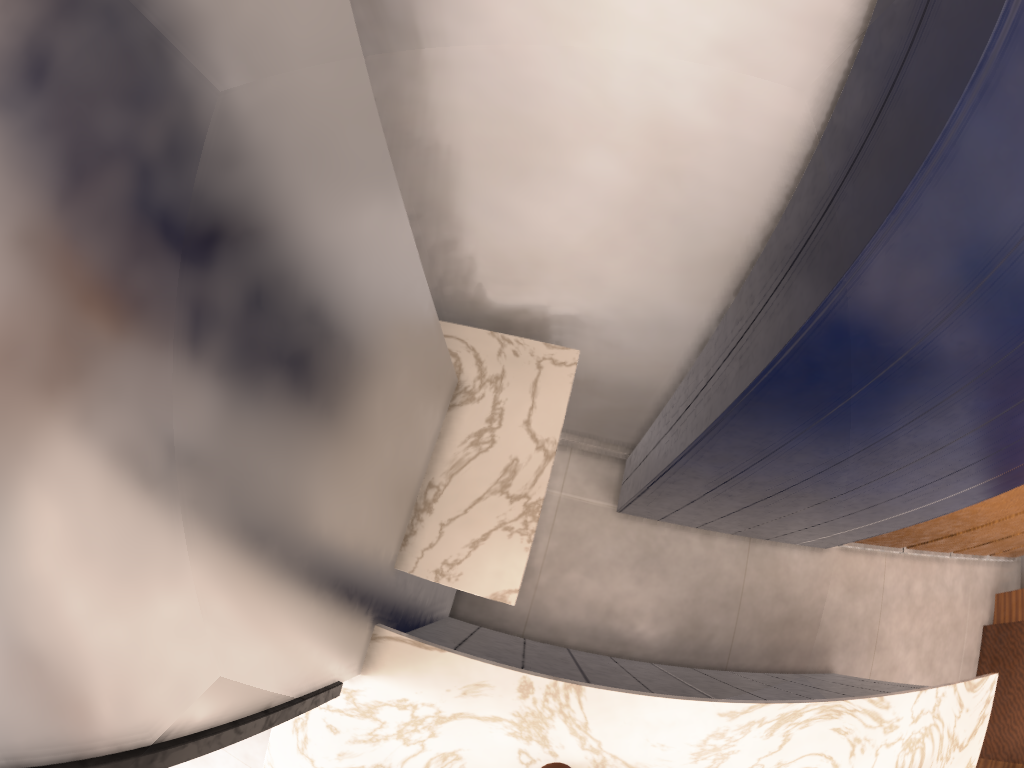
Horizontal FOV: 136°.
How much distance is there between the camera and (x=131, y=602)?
20.8cm

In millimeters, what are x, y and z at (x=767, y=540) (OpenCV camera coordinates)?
(1159, 710, 1637)

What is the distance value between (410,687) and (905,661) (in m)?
2.467

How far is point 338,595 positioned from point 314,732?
0.445 meters

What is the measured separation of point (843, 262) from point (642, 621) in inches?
63.09

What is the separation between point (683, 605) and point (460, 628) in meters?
0.921

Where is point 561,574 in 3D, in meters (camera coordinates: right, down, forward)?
(0.202, 0.778, 1.642)

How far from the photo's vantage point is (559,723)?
0.660 m

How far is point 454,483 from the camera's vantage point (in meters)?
0.897

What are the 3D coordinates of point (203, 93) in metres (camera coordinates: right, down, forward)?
(-0.209, -0.196, 0.192)

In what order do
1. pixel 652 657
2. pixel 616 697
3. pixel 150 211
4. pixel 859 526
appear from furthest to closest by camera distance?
pixel 652 657 → pixel 859 526 → pixel 616 697 → pixel 150 211

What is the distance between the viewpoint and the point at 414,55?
1.786ft

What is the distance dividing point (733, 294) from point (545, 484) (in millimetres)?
577

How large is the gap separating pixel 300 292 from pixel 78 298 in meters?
0.231

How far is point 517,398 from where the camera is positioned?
98.0cm

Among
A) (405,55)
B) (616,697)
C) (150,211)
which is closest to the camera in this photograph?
(150,211)

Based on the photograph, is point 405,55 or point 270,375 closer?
point 270,375

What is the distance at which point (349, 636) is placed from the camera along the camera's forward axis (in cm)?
63.9

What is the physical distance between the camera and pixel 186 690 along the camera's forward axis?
25.5 cm

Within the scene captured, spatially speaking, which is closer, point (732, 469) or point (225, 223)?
point (225, 223)

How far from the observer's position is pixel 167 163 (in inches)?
7.47

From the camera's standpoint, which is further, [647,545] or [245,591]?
[647,545]

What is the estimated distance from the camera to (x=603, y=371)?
1290 mm
